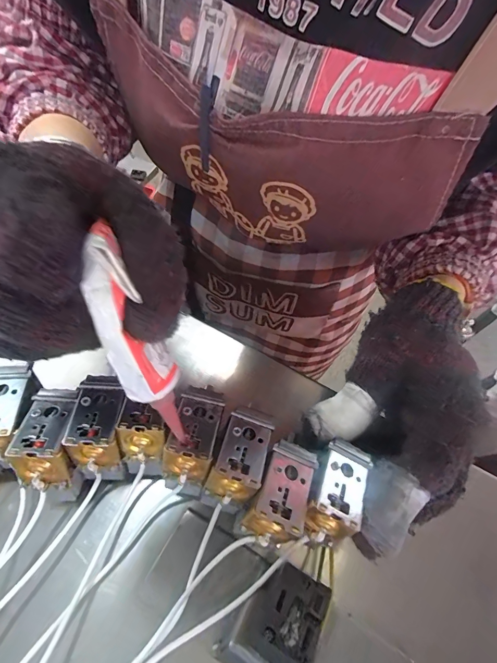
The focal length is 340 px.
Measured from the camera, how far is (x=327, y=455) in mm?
171

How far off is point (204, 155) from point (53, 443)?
186 millimetres

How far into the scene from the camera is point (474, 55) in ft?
0.49

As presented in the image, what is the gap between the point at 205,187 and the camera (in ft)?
0.84

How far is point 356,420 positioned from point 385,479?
3.4 centimetres

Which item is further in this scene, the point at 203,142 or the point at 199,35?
the point at 203,142

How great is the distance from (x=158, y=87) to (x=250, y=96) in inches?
2.18

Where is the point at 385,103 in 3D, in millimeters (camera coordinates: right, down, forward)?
(68, -113, 168)

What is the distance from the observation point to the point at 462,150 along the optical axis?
18.2 cm

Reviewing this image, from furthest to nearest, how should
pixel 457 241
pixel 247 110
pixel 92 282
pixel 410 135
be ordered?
pixel 457 241 > pixel 247 110 > pixel 410 135 > pixel 92 282

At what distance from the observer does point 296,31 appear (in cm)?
17.3

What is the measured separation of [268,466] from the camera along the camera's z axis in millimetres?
164

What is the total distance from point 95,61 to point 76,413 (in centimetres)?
24.9

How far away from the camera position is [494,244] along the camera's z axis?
0.785ft

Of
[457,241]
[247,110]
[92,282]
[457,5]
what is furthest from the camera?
[457,241]

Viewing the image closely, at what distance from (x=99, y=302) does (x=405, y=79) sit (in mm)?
173

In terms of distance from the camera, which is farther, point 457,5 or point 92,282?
point 457,5

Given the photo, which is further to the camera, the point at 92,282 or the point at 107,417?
the point at 107,417

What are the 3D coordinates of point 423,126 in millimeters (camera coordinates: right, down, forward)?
(88, -103, 170)

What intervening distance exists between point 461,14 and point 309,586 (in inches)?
10.35

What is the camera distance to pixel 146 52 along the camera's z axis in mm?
185

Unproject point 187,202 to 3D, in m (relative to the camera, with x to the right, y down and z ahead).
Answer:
(-0.066, -0.139, 0.364)

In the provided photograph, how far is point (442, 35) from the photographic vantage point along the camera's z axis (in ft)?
0.49
